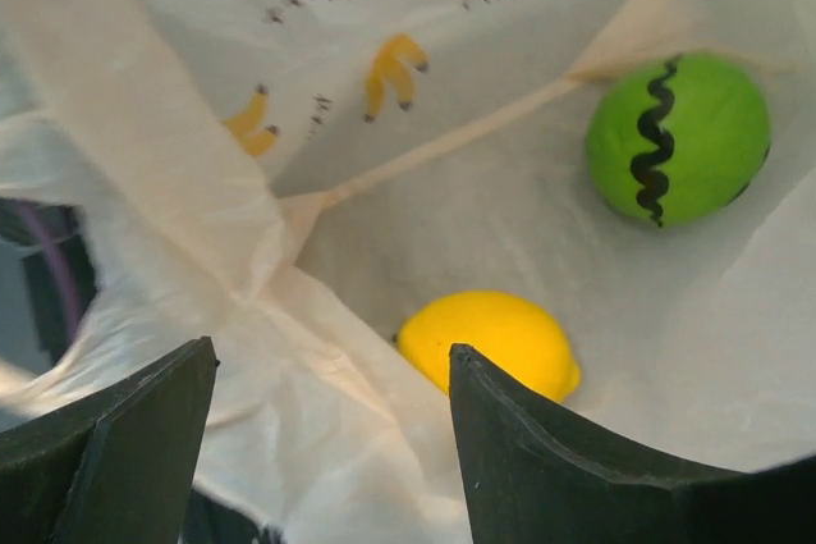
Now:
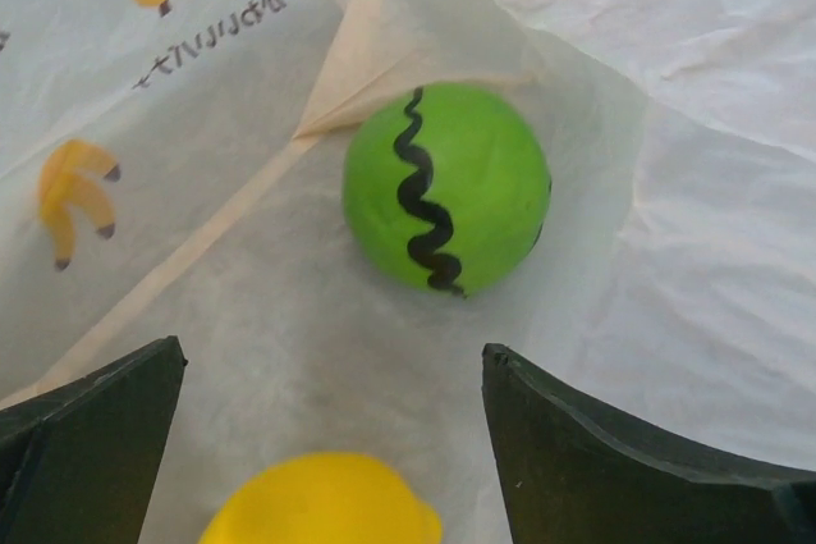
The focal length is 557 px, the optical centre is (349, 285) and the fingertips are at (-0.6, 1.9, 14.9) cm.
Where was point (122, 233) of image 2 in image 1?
[413, 110]
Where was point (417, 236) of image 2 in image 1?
[642, 153]
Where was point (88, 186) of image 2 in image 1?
[403, 70]
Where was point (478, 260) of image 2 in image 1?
[684, 185]
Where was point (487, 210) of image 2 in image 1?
[705, 145]
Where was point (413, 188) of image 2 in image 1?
[652, 117]
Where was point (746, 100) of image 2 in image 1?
out of view
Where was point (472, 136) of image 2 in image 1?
[714, 90]
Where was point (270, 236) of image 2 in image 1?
[519, 147]
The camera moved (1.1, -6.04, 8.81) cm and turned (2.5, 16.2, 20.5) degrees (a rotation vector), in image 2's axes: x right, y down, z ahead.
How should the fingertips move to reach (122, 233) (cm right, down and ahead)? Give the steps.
Same point in image 1: (413, 110)
Lens distortion: small
With the camera's turn undone = (413, 110) rotated by (-2.5, -16.2, -20.5) degrees = (196, 149)
Disparity in y = 149 - 233 = -84 px
Pixels from centre = 149 - 285 = -136 px
Depth = (focal length * move down - pixels from centre * move ahead) / disparity = (557 * (-6.04) - (-136) * 8.81) / (-84) = (-3364.28 - (-1198.16)) / (-84) = -2166.12 / (-84) = 25.8 cm
Right of the camera = (x - centre x) * depth / focal length = (122 - 349) * 25.8 / 557 = -10.5 cm
Down from the camera = (y - centre y) * depth / focal length = (233 - 285) * 25.8 / 557 = -2.4 cm
From the fingertips = (right, down, depth) - fingertips = (-10.5, -2.4, 25.8) - (-0.6, 1.9, 14.9) = (-9.9, -4.3, 10.9) cm
If I closed now, would that point be between the fingertips? no
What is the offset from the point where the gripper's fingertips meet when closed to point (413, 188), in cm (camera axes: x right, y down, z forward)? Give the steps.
Same point in image 1: (652, 117)
Lens distortion: small
With the camera's turn undone = (652, 117) rotated by (-2.5, -16.2, -20.5) degrees = (408, 97)
Disparity in y = 97 - 188 = -91 px
Pixels from centre = 97 - 285 = -188 px
Depth = (focal length * move down - pixels from centre * move ahead) / disparity = (557 * (-6.04) - (-188) * 8.81) / (-91) = (-3364.28 - (-1656.28)) / (-91) = -1708 / (-91) = 18.8 cm
Right of the camera = (x - centre x) * depth / focal length = (413 - 349) * 18.8 / 557 = 2.2 cm
Down from the camera = (y - centre y) * depth / focal length = (188 - 285) * 18.8 / 557 = -3.3 cm
From the fingertips = (right, down, depth) - fingertips = (2.2, -3.3, 18.8) - (-0.6, 1.9, 14.9) = (2.8, -5.2, 3.9) cm
If I closed now, would that point be between the fingertips? no
